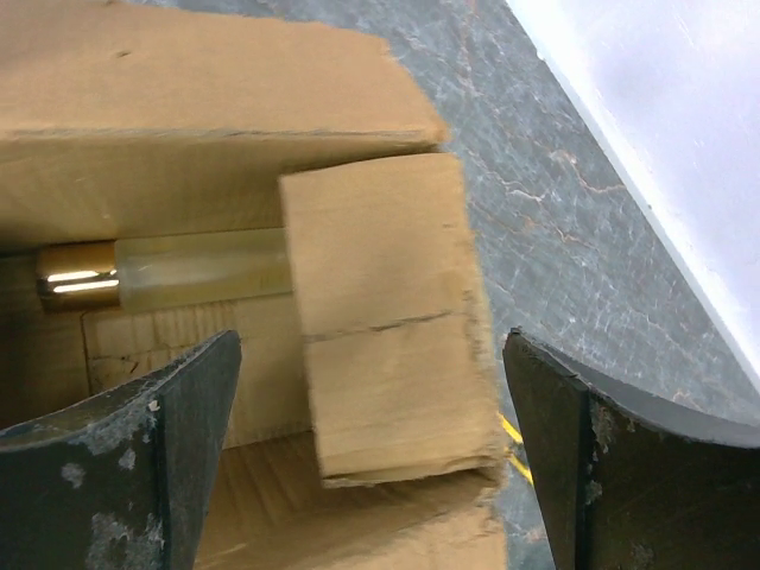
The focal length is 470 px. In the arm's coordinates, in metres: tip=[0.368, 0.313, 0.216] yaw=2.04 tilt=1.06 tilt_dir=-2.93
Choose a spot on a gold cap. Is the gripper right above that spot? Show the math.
Gold cap: pixel (77, 279)
Spot straight below the gripper: (335, 342)
Error right in the image: about -0.104 m
Error up in the image: about 0.035 m
Image right, in the arm's axes = (cos(yaw), sin(yaw)) = (cos(2.04), sin(2.04)) = (-0.452, 0.892)
Image up, in the arm's axes = (-sin(yaw), cos(yaw)) = (-0.892, -0.452)
Move = error right * image right + error up * image up = -0.104 * (-0.452, 0.892) + 0.035 * (-0.892, -0.452) = (0.016, -0.109) m
Target = tip + move = (0.368, 0.313) + (0.016, -0.109) = (0.384, 0.204) m
Distance to move = sqrt(0.016^2 + (-0.109)^2) = 0.110 m
Lined up (within 0.02 m)? 0.110 >= 0.02, so no
